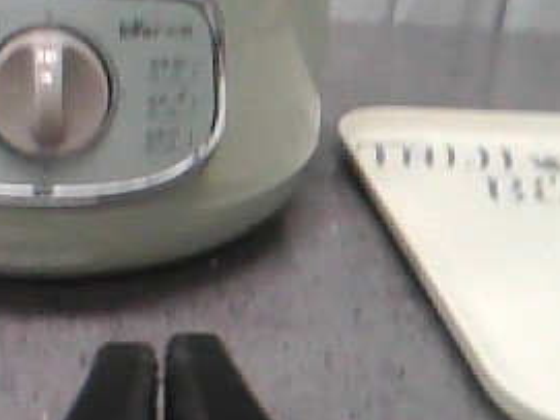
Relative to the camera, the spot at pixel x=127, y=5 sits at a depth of 313 mm.
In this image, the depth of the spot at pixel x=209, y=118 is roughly 342 mm.
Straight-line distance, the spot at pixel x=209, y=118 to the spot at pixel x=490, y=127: 265 mm.
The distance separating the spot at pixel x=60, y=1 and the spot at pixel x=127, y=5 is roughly 21 mm.
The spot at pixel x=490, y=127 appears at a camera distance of 569 mm.
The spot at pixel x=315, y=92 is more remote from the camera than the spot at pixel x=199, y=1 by 84 mm.
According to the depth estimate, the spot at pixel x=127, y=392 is 100 mm from the camera.
